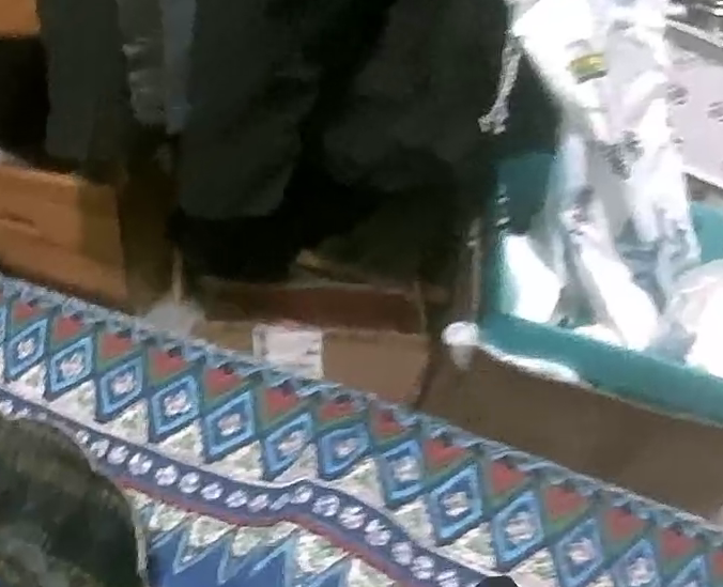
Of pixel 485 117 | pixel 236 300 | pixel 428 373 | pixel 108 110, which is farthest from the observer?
pixel 236 300

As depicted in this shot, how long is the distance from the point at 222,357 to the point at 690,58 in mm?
590

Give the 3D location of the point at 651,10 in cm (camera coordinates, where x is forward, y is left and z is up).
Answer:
(54.2, -28.1, 27.3)

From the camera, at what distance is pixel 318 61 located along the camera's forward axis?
567 mm

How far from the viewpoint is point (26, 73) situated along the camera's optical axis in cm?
92.5

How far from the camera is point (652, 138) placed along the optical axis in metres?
0.597

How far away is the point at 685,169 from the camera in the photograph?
27.47 inches

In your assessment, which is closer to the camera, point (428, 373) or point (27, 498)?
point (27, 498)

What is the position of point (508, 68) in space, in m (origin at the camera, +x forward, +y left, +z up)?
(0.486, -0.118, 0.175)

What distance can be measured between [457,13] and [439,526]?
1.381 ft

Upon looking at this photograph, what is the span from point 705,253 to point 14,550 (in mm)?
710

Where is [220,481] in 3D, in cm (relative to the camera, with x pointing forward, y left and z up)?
(32.6, 7.2, -9.7)

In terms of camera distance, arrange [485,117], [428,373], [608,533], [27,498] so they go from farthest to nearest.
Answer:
[428,373] > [485,117] > [608,533] > [27,498]

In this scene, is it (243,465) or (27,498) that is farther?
(243,465)

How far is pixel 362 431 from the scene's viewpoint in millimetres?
334

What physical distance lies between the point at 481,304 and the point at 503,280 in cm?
3.6

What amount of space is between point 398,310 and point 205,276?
9.85 inches

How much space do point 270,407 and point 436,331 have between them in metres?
0.408

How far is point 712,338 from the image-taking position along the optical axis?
0.519 metres

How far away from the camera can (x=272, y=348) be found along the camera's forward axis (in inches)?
28.49

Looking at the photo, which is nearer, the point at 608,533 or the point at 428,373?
the point at 608,533

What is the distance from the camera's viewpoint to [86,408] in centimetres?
35.1

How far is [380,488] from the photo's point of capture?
306 millimetres
